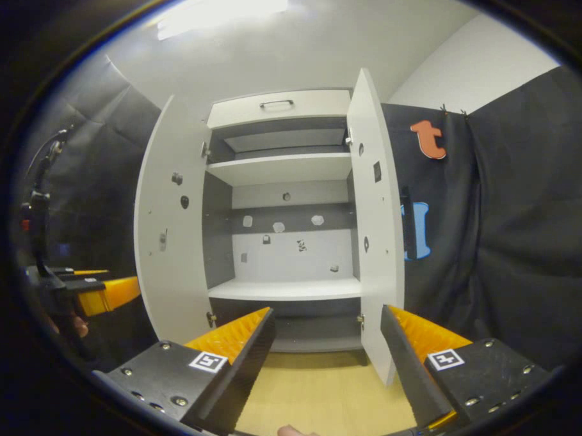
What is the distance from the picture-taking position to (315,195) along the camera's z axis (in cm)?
75.4

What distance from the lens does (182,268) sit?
1.443 ft

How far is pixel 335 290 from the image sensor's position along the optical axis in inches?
21.57

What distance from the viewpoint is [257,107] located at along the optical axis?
1.699 feet

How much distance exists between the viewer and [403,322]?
0.10m

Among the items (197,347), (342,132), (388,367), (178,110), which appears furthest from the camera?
(342,132)

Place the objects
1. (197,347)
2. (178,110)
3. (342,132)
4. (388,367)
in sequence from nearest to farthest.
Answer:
1. (197,347)
2. (388,367)
3. (178,110)
4. (342,132)

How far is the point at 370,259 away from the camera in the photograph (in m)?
0.39

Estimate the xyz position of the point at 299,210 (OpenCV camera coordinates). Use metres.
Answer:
(0.030, -0.034, 0.758)

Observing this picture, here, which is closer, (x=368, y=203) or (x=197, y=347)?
(x=197, y=347)

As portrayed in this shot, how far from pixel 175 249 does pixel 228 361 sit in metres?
0.43

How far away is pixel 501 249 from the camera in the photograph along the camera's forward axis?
50.3 cm

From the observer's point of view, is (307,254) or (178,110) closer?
(178,110)

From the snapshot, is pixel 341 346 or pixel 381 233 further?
pixel 341 346

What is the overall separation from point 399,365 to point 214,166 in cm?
63.2

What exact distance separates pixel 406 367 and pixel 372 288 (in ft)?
1.11

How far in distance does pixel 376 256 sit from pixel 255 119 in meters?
0.51

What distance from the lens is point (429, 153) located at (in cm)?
70.4

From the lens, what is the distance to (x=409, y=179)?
0.72m

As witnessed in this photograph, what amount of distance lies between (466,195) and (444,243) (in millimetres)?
270

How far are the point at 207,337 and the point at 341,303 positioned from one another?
0.76m

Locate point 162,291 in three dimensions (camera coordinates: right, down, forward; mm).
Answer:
(-306, 183, 374)

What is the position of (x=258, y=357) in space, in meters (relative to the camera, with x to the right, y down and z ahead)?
(-0.024, 0.094, 0.096)
